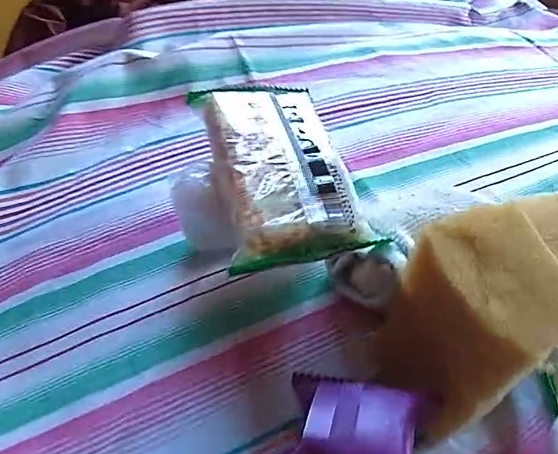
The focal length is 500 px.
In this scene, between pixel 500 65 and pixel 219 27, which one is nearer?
pixel 219 27

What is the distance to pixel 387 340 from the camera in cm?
19.0

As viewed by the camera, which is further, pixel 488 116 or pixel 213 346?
pixel 488 116

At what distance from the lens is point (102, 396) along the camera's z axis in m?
0.177

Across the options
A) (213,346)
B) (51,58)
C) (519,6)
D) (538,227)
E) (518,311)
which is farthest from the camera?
(519,6)

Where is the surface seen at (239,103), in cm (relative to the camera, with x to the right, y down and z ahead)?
(-1.7, -5.5, 21.5)

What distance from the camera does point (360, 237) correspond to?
0.179m

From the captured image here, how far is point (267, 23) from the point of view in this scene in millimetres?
381

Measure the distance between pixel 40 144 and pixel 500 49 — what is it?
41.8cm

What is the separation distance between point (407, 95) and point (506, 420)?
0.244 m

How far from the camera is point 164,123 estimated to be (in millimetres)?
299

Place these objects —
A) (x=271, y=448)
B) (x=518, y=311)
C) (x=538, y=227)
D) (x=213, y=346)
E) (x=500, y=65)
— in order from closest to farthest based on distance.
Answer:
(x=518, y=311) < (x=271, y=448) < (x=213, y=346) < (x=538, y=227) < (x=500, y=65)

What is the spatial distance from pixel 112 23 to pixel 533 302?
349 millimetres

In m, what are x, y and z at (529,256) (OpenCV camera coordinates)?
(0.080, 0.006, 0.145)

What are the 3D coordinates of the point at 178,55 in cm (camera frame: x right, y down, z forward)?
(-6.7, -11.9, 32.0)

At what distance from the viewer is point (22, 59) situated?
1.150ft

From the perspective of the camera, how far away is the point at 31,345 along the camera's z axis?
0.189m

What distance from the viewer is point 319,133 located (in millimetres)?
204

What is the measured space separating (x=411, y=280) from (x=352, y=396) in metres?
0.044

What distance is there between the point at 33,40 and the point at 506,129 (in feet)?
1.515

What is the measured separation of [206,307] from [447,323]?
0.106 meters

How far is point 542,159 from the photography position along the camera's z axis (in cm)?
31.9
